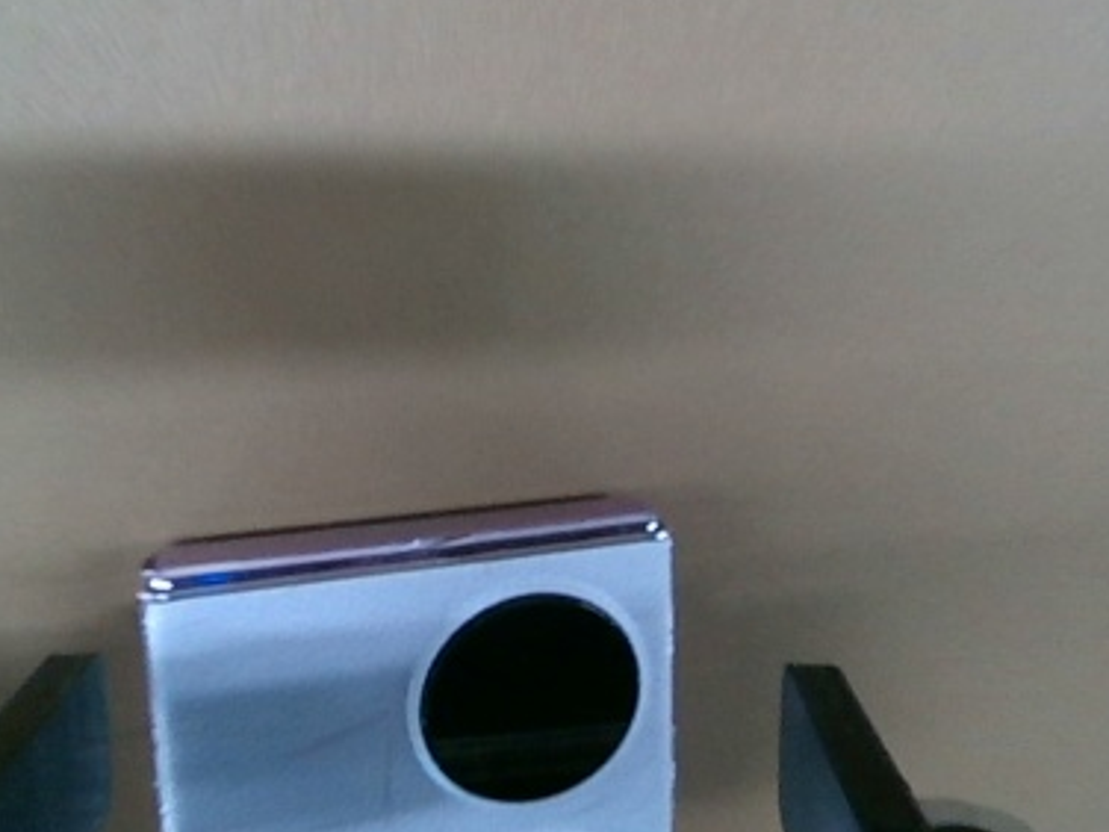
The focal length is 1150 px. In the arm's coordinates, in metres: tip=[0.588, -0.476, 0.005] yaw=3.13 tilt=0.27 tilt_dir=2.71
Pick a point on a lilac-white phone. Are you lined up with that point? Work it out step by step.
Lilac-white phone: at (408, 730)
Where the gripper would land: (447, 686)
Gap right in the picture ≈ -0.007 m
Gap up in the picture ≈ -0.001 m
Picture right, in the arm's axes = (cos(yaw), sin(yaw)) = (cos(3.13), sin(3.13)) = (-1.000, 0.012)
Picture up, in the arm's axes = (-sin(yaw), cos(yaw)) = (-0.012, -1.000)
Move = gap right × picture right + gap up × picture up = -0.007 × (-1.000, 0.012) + (-0.001) × (-0.012, -1.000) = (0.007, 0.001) m
New position = tip + move = (0.588, -0.476) + (0.007, 0.001) = (0.595, -0.475) m
Length of the move = √(0.007² + 0.001²) = 0.007 m
Lined up (within 0.02 m)? 0.007 < 0.02, so yes
